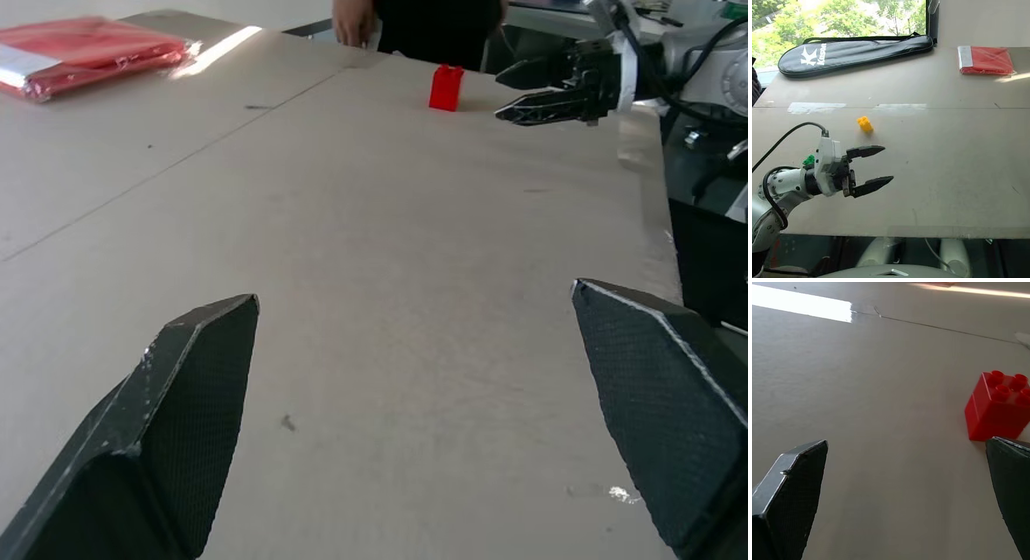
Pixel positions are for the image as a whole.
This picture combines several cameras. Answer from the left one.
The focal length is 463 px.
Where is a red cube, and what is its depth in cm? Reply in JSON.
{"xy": [445, 87], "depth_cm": 51.1}
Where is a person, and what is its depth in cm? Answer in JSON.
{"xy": [420, 23], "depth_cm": 86.4}
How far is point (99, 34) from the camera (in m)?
0.59
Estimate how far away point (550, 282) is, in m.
0.30
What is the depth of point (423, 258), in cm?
31.0
